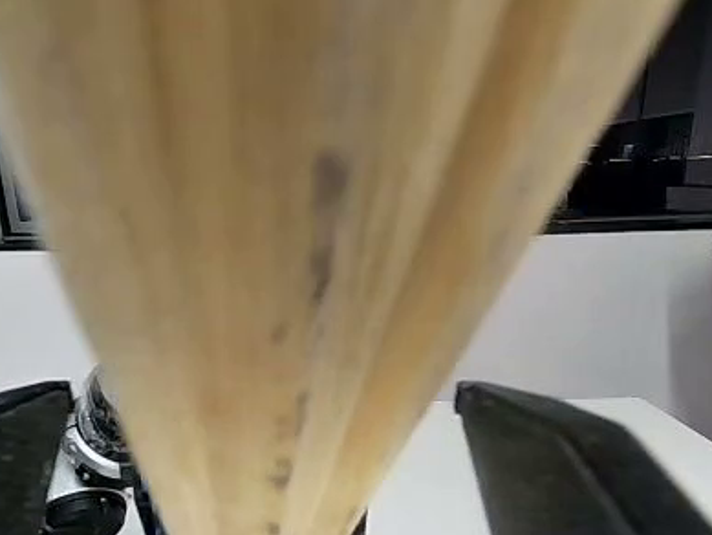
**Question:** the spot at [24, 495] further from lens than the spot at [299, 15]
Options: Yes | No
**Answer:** Yes

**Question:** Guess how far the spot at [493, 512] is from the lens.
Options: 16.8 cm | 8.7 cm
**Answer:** 8.7 cm

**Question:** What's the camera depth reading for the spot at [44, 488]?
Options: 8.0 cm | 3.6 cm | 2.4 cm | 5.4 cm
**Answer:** 8.0 cm

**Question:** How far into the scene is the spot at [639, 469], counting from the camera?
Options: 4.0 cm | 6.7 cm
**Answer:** 6.7 cm

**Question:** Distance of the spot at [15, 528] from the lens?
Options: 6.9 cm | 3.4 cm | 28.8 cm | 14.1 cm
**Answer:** 6.9 cm

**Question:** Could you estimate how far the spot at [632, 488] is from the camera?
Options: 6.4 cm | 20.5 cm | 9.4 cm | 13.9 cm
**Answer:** 6.4 cm

